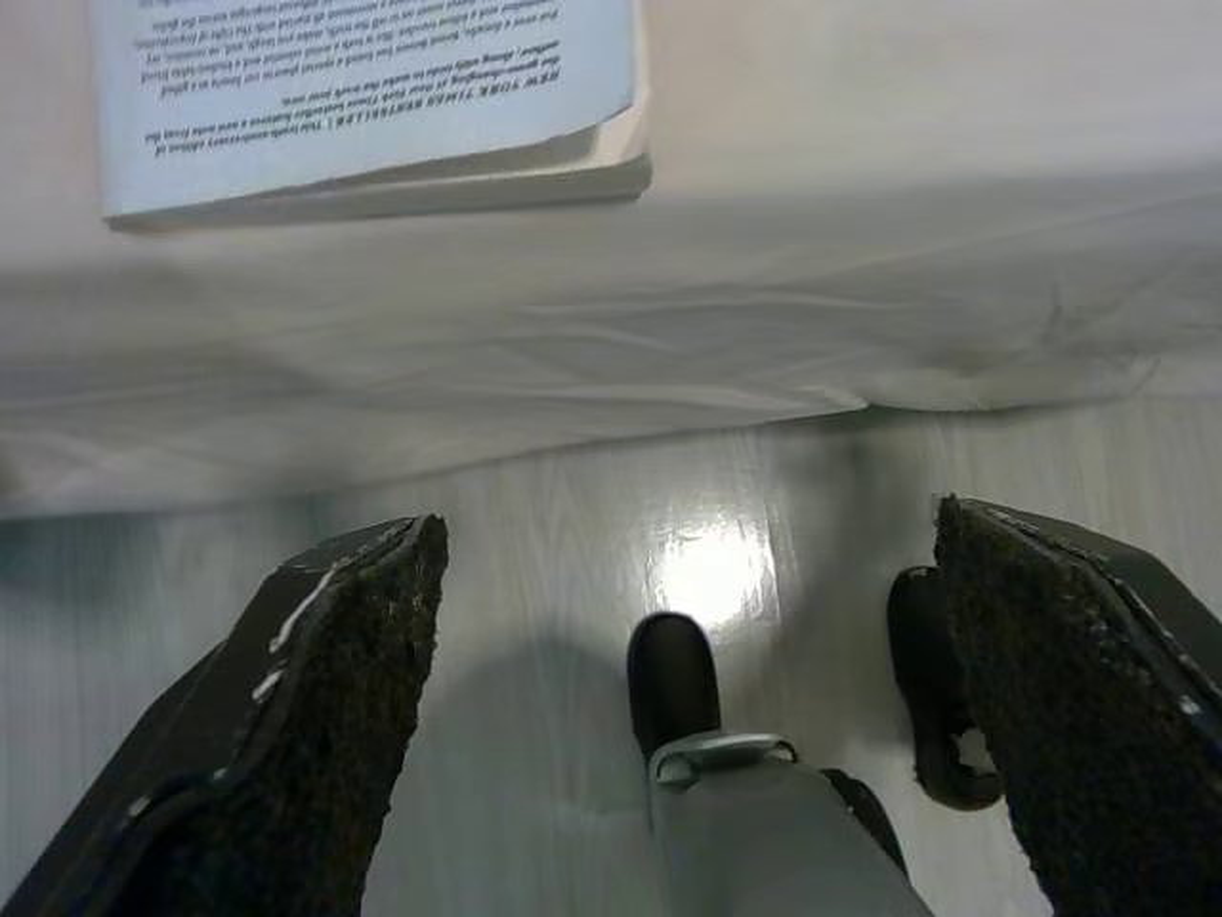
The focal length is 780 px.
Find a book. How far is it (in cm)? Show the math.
Location: (365, 96)
Opposite edges: (98, 117), (647, 86)
Apparent size = sqrt((647 - 98)**2 + (117 - 86)**2) = 550 px
Real size ~ 14.4 cm
Distance = focal length * real size / apparent size = 780 * 14.4 / 550 = 20.4 cm
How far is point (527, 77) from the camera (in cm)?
20.4
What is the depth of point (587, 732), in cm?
62.9
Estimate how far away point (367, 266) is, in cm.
22.1
